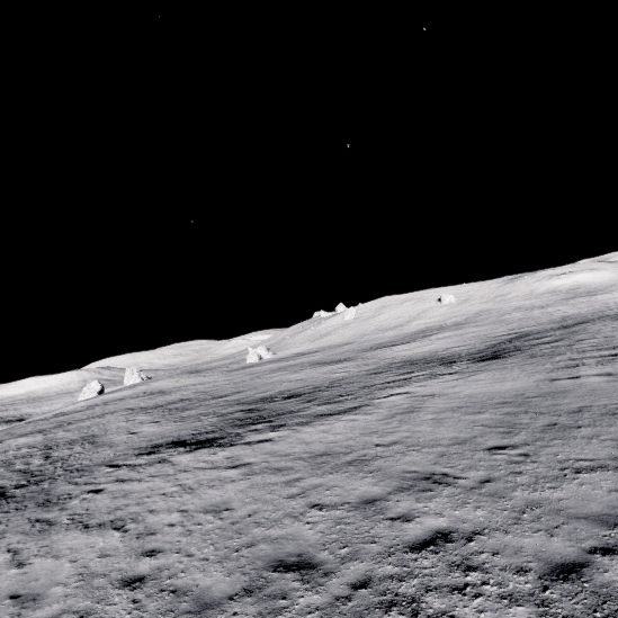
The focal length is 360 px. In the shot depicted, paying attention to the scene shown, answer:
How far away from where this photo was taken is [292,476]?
11.0 meters

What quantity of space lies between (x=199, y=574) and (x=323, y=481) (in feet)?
13.5

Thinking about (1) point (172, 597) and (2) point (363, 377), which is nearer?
(1) point (172, 597)

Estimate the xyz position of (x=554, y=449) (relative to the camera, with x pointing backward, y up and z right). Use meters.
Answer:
(-9.02, -3.66, 6.30)

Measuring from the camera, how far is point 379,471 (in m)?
10.0

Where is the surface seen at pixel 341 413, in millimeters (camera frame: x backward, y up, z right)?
(-17903, -5358, 1656)

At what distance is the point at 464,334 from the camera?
143 ft

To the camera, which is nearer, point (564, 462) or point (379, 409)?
point (564, 462)

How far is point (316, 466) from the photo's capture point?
11.4 m

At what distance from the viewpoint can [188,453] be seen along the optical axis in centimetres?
1661

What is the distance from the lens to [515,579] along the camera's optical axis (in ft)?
16.9

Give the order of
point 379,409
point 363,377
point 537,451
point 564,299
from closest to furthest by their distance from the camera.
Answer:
point 537,451, point 379,409, point 363,377, point 564,299

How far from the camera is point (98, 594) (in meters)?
7.01

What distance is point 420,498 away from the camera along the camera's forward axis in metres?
8.06

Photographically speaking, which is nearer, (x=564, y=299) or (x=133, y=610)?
(x=133, y=610)

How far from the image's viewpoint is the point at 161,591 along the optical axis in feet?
22.0

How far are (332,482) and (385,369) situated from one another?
21152 mm

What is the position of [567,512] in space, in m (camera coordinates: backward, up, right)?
(-6.41, -3.77, 4.76)

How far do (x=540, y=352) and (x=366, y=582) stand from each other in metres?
22.1

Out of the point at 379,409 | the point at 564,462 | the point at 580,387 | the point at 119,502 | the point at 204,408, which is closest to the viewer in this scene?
the point at 564,462

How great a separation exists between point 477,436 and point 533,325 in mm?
34050

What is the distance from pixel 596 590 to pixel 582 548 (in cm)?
90

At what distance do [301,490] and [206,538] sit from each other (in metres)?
2.71
